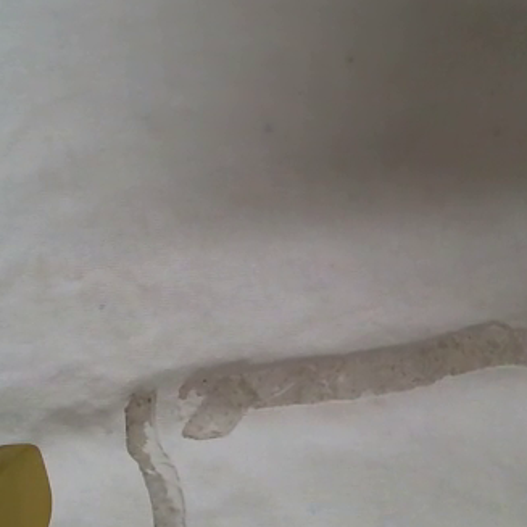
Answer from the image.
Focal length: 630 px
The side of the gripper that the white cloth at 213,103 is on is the left.
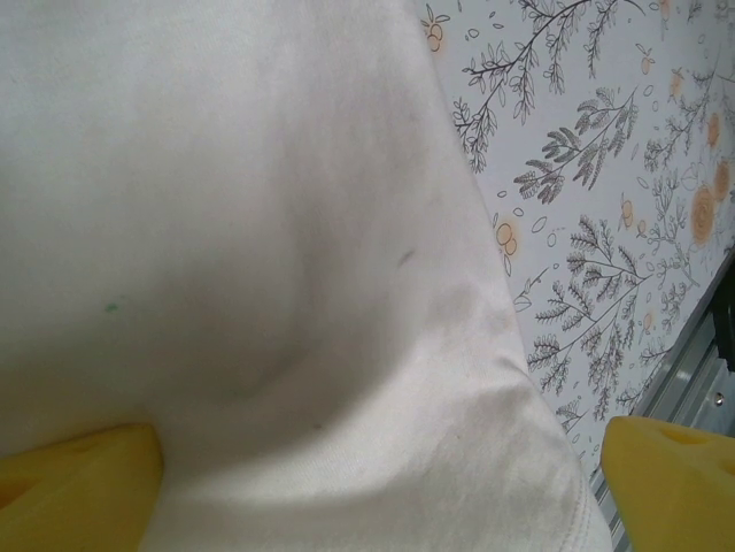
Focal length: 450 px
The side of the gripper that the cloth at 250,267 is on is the left.
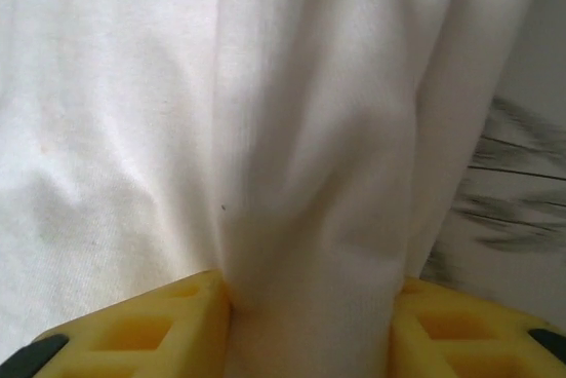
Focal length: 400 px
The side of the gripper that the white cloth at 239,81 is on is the left.
